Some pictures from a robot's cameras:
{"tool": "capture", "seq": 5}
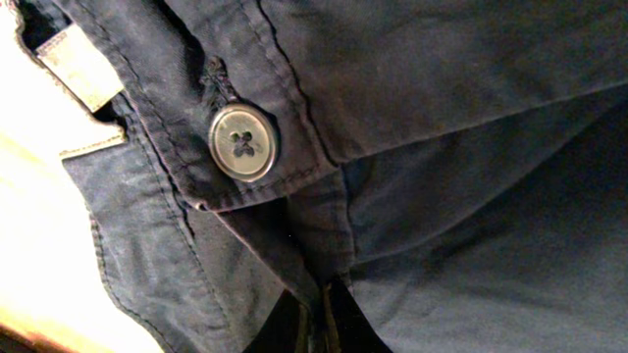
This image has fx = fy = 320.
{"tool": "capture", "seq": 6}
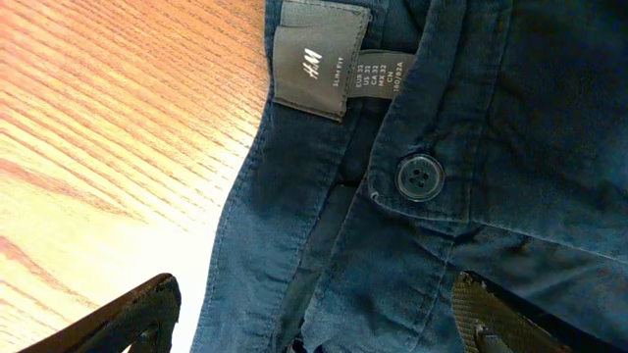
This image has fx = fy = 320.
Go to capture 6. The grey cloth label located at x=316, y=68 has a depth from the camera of 11.6 centimetres.
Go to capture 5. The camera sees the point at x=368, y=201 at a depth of 9.5 centimetres.
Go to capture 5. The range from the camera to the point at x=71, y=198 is 11.1 centimetres.
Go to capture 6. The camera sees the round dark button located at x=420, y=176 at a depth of 12.0 centimetres.
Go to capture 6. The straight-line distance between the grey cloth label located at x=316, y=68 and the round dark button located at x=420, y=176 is 5.6 centimetres.
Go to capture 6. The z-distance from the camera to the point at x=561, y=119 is 11.5 centimetres.
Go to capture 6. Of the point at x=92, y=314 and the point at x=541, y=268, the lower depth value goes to the point at x=92, y=314.
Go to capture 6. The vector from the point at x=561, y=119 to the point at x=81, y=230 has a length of 21.9 centimetres.
